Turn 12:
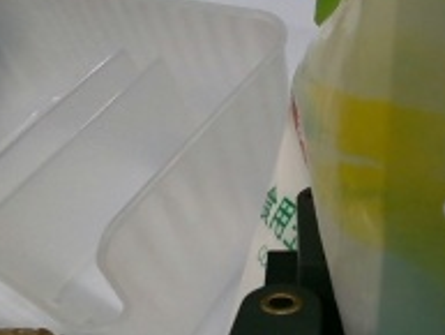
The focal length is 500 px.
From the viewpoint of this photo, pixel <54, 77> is 372 millimeters away.
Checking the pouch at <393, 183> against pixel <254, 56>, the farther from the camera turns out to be pixel <254, 56>.
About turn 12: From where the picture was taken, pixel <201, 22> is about 241 millimeters away.
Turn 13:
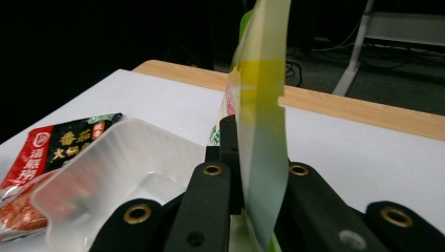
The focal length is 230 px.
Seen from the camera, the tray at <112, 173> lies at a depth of 274 millimeters.
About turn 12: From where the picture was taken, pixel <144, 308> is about 185 millimeters away.
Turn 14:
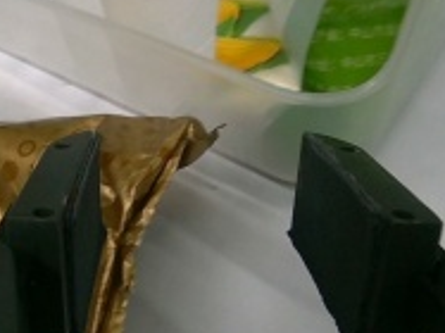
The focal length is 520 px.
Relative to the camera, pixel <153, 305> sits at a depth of 155 millimeters.
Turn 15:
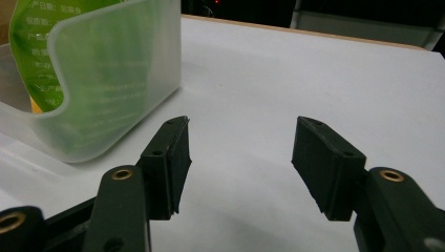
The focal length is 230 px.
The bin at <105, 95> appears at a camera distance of 139 millimeters.
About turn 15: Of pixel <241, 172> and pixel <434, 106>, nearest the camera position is pixel <241, 172>.
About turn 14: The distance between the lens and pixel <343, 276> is 87 millimeters.
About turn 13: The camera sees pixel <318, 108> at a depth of 390 millimeters.
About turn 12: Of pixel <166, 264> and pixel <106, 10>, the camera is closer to pixel <166, 264>.
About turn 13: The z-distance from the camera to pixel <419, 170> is 265 millimeters.
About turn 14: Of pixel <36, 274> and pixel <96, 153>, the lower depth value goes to pixel <36, 274>.
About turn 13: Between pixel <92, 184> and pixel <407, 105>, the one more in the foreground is pixel <92, 184>.
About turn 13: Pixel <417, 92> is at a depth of 1288 millimeters.
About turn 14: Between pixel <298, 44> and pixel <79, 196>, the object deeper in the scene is pixel <298, 44>.
